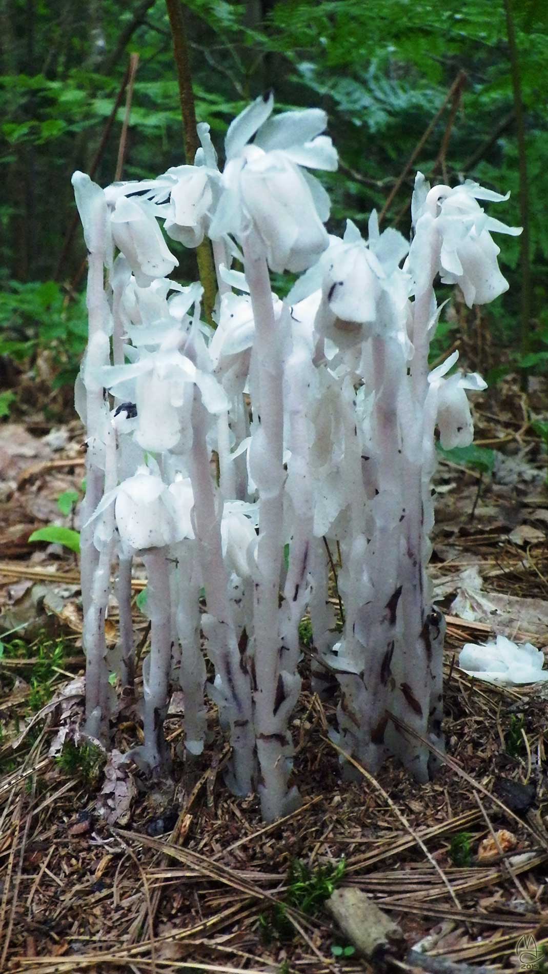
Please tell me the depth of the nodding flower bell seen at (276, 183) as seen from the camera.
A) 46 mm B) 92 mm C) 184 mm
C)
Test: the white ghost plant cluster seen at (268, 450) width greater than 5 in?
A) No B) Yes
A)
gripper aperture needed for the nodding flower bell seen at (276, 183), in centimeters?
1.9 cm
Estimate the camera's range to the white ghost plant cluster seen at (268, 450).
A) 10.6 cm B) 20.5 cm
B)
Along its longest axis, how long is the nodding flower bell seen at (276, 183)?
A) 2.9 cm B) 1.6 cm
A)
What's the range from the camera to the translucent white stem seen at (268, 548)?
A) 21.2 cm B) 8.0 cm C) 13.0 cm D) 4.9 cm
A)
